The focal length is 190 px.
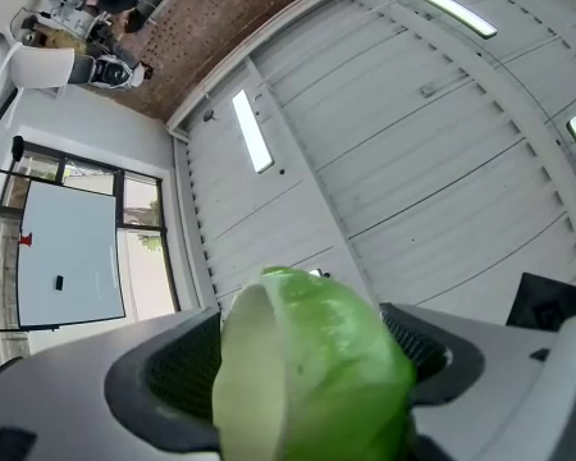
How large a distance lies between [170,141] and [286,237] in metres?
2.817

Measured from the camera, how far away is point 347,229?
164.5 cm

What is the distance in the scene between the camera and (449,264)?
4.019ft

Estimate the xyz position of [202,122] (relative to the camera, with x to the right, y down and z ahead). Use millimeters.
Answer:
(-1489, -1841, 2912)

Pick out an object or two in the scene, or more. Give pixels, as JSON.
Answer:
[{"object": "cabbage", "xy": [312, 402]}]

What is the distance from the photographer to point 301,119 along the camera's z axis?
1.942 meters

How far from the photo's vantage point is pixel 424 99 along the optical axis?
1309 mm

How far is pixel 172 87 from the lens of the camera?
241.1 cm

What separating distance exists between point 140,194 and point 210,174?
1130mm

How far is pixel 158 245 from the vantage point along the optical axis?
2454mm

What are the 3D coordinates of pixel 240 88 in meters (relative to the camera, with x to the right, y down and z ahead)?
(-0.763, -2.160, 2.508)

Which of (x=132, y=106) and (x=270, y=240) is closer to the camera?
(x=270, y=240)

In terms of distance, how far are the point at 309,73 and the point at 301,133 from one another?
87.8 cm

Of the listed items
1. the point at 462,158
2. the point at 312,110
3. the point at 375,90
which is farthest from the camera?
the point at 312,110

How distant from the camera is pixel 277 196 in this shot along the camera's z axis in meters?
2.024

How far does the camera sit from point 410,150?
4.572 feet

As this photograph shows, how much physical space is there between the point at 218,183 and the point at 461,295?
291.0 cm

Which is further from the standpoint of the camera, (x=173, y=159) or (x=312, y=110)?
(x=173, y=159)
